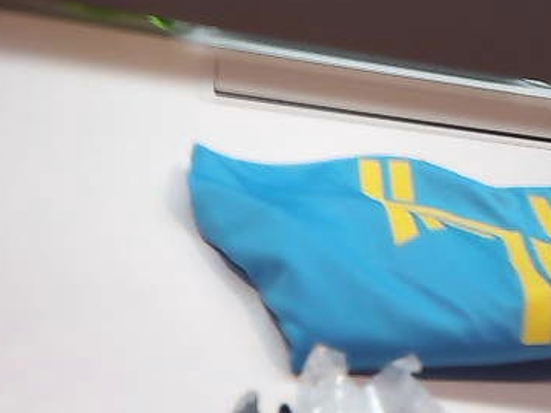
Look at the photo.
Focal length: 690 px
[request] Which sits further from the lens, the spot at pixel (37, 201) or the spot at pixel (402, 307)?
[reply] the spot at pixel (37, 201)
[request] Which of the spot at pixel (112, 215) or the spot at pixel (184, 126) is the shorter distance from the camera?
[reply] the spot at pixel (112, 215)
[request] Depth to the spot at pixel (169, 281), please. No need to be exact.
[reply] 40 centimetres
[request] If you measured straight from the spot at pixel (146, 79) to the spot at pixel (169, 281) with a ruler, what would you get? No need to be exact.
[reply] 30 centimetres
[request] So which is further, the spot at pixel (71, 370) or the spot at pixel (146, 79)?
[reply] the spot at pixel (146, 79)
